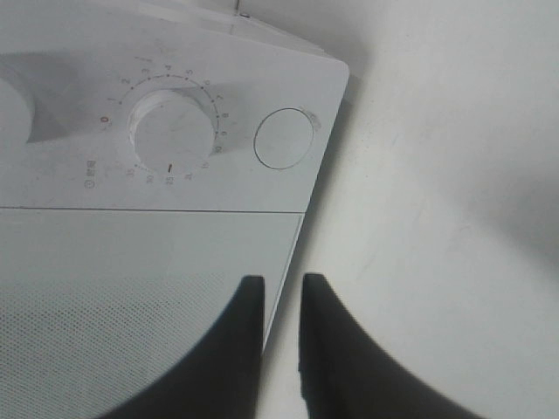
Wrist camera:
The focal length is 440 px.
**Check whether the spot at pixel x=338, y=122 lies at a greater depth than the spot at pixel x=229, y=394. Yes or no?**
Yes.

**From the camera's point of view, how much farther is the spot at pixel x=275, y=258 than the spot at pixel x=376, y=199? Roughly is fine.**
Looks like 43 mm.

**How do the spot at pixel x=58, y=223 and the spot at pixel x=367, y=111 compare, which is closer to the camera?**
The nearer one is the spot at pixel x=58, y=223.

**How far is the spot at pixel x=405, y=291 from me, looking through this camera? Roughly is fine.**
That's 211 mm.

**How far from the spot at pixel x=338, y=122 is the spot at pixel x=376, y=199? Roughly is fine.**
About 61 mm, straight-line.

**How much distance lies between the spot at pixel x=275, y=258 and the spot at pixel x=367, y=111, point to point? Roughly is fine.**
Roughly 107 mm in a straight line.

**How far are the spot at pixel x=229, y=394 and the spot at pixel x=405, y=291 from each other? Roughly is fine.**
It comes to 162 mm.

